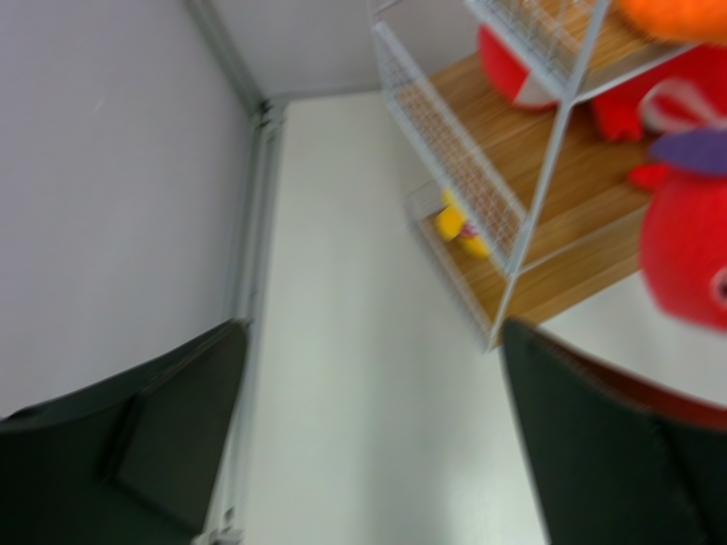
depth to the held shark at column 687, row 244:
0.180 meters
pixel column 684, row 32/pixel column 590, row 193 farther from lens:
Pixel column 590, row 193
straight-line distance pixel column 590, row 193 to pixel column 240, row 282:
0.485 meters
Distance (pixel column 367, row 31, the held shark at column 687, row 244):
0.573 meters
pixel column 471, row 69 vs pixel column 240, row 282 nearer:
Pixel column 471, row 69
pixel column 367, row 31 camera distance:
0.627 meters
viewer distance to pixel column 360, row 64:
0.682 meters
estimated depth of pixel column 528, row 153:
0.332 meters
